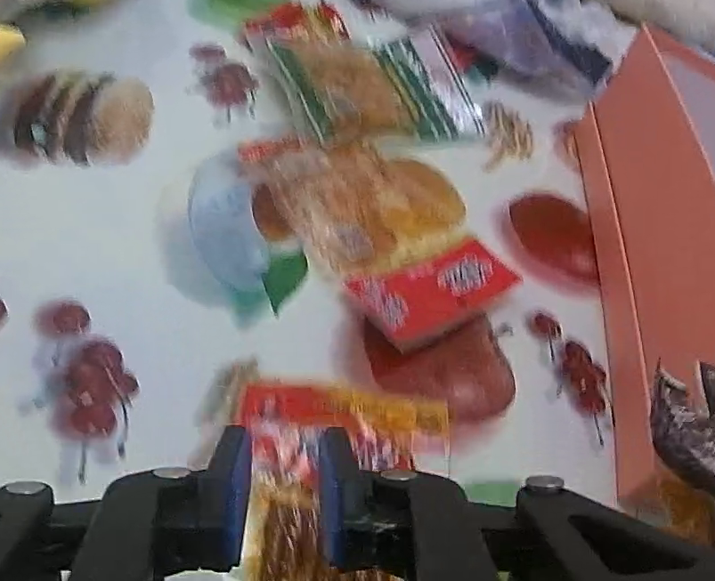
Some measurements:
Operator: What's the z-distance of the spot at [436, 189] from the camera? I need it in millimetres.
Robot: 432
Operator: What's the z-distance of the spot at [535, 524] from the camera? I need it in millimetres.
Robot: 92
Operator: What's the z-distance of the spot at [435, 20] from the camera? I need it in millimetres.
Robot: 542
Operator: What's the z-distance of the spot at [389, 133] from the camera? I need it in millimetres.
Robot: 452
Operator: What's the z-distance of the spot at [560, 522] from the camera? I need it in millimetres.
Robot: 91
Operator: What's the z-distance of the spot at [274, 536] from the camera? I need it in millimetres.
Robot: 252
